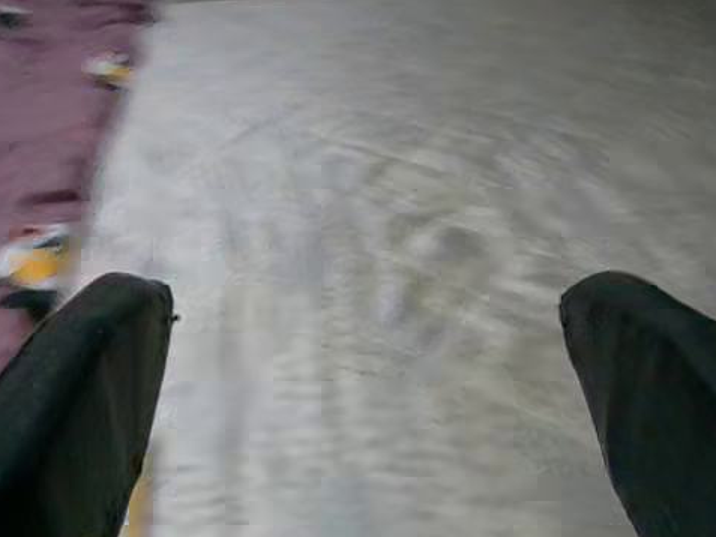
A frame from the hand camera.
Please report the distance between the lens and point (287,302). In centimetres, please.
50.5 cm.
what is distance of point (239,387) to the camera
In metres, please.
0.430 m.
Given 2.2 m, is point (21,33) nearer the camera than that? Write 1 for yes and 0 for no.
1
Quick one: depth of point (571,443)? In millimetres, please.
405 mm.
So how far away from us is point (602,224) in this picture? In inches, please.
24.3 in.
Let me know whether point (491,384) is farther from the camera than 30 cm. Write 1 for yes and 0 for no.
1
